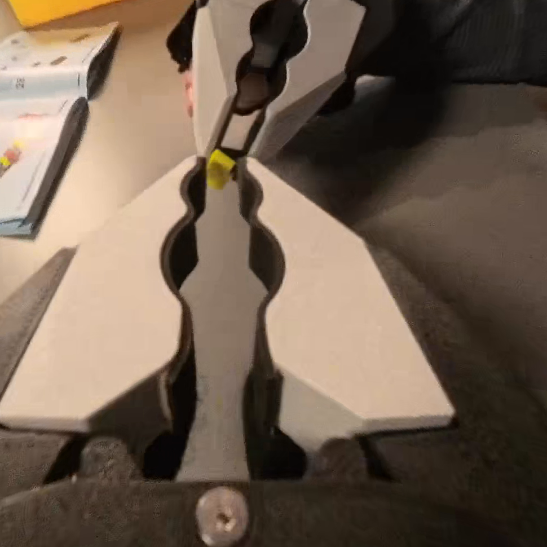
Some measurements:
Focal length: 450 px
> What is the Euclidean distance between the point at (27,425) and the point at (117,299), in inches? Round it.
Taking depth into account, the point at (27,425) and the point at (117,299) are 1 inch apart.
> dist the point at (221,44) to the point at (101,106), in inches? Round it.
The actual distance between the point at (221,44) and the point at (101,106) is close to 8 inches.
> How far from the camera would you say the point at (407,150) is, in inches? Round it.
The point at (407,150) has a depth from the camera of 11 inches.
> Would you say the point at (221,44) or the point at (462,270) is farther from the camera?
Of the pair the point at (221,44) and the point at (462,270), the one farther out is the point at (462,270).
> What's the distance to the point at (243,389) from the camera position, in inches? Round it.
Measured from the camera, the point at (243,389) is 7 inches away.
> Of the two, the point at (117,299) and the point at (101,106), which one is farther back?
Between the point at (117,299) and the point at (101,106), the object deeper in the scene is the point at (101,106).
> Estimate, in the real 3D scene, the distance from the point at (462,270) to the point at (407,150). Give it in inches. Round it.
The point at (462,270) and the point at (407,150) sit about 4 inches from each other.
